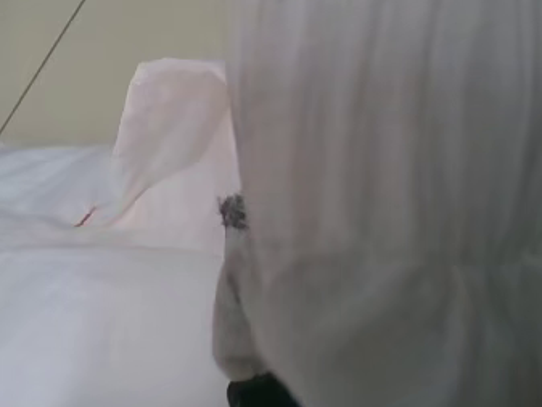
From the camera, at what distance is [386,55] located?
0.055 m

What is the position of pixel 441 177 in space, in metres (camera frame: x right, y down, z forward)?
(0.015, -0.002, 0.056)

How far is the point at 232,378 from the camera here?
7.5 centimetres

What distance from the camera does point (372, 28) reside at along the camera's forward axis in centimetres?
5.5

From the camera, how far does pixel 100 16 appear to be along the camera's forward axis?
336mm

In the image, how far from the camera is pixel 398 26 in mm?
55

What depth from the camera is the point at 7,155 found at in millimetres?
307

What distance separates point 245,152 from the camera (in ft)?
0.208

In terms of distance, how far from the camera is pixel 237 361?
72 mm

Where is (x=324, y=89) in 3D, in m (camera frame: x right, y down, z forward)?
(0.005, -0.010, 0.058)

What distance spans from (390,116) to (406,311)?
18 millimetres

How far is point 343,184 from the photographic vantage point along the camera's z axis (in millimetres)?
59

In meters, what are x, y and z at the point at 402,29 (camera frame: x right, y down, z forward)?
(0.012, -0.015, 0.055)
